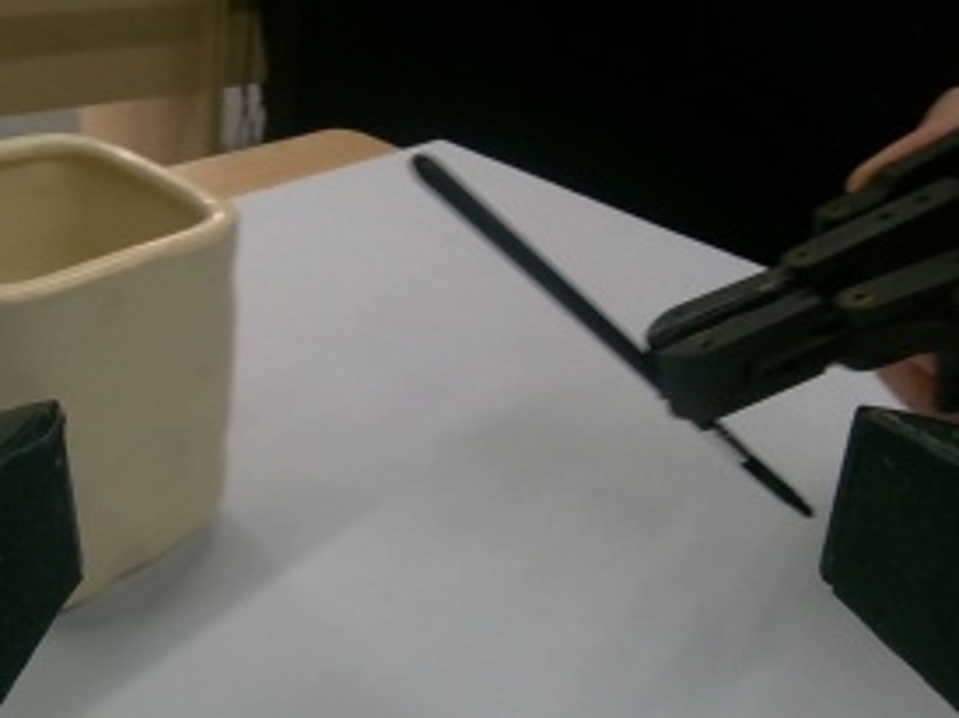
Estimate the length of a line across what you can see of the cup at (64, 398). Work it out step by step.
Physical size ≈ 13.1 cm
Opposite edges: (10, 142), (104, 587)
Size in the image = sqrt((104 - 10)^2 + (587 - 142)^2) = 455 px
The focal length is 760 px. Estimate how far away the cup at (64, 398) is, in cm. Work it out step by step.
Depth = focal length * physical size / size in the image = 760 * 13.1 / 455 = 21.9 cm
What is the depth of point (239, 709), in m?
0.209
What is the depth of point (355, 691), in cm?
21.8
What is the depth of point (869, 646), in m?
0.258
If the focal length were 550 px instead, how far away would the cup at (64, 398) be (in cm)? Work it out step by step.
Depth = focal length * physical size / size in the image = 550 * 13.1 / 455 = 15.8 cm
